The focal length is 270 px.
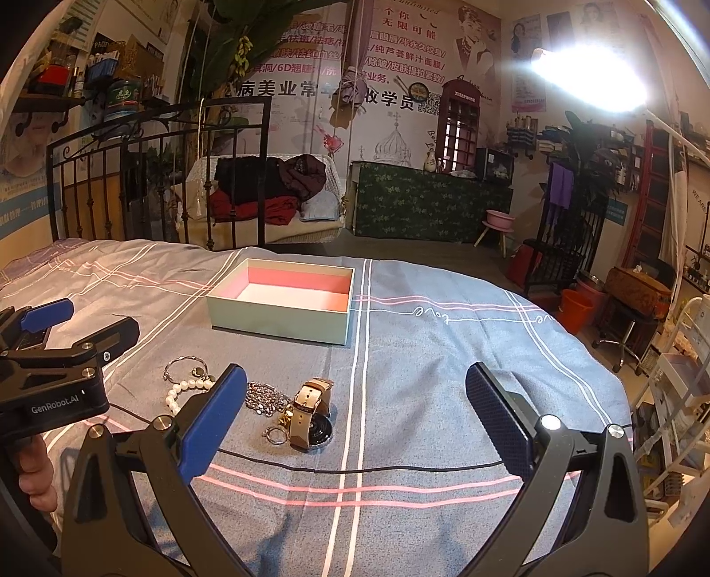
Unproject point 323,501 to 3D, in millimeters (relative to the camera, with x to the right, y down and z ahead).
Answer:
(-22, 155, 151)

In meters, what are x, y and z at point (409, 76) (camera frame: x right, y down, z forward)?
(0.620, -2.367, 2.366)

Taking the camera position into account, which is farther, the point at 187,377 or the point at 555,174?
the point at 555,174

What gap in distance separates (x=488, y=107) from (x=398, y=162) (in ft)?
5.04

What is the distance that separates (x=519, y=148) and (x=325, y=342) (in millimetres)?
3452

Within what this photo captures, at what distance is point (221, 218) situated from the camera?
146.6 centimetres

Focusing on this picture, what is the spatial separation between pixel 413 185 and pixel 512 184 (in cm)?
143.8

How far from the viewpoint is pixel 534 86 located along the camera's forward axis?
2.03 m

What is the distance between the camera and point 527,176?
255.6 centimetres

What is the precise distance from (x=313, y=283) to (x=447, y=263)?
1.96 metres

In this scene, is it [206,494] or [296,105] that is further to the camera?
[296,105]

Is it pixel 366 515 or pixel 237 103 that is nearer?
pixel 366 515

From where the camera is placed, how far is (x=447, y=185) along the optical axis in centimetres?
261.2

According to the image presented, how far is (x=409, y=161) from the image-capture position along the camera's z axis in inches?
111.69

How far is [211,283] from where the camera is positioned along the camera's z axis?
49.7cm

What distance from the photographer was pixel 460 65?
2350 mm

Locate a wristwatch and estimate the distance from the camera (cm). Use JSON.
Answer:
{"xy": [309, 413], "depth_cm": 19.3}

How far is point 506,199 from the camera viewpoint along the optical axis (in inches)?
110.88
